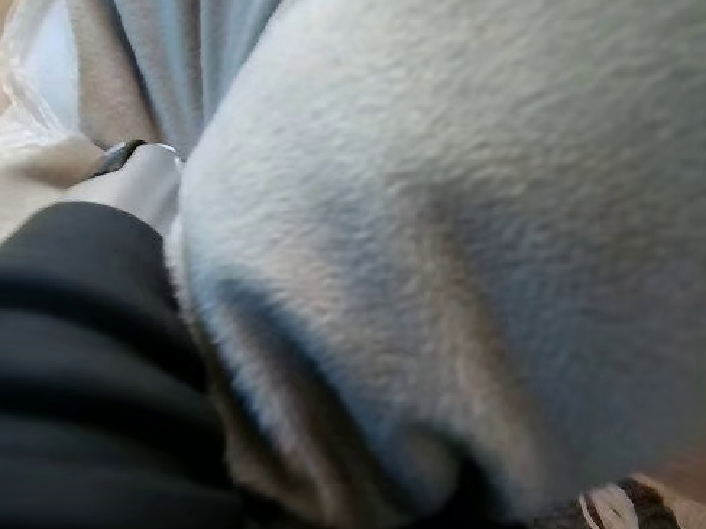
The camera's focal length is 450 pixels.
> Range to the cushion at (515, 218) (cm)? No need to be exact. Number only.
6
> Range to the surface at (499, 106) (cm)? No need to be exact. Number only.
6
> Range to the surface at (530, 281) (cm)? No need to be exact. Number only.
6
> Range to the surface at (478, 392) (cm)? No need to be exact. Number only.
6
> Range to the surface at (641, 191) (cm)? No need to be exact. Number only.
6
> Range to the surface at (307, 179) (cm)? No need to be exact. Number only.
6
